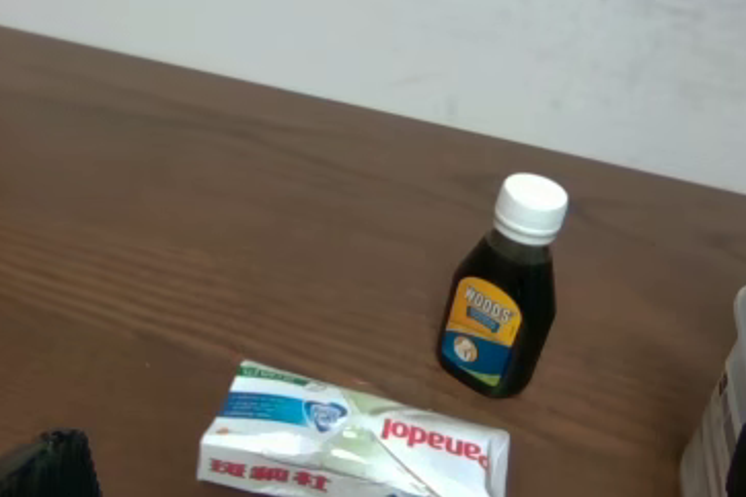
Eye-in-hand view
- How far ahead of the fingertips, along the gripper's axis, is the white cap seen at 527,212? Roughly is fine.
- 19 centimeters
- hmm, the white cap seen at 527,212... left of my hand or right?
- right
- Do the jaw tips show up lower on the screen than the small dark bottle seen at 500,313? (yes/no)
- yes
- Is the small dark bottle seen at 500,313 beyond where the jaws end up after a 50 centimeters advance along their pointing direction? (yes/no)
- no
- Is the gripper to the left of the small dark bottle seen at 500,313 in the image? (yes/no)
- yes
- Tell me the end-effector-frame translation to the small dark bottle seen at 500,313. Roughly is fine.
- 5 centimeters to the right, 10 centimeters down and 19 centimeters forward
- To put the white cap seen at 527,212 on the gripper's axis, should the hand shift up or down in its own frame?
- down
